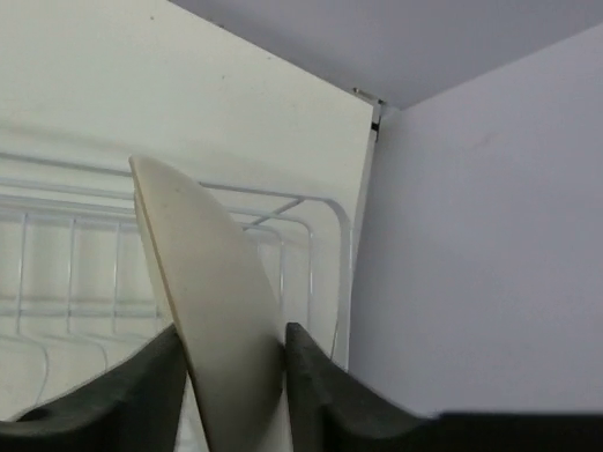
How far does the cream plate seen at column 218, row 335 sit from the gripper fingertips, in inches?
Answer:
0.8 in
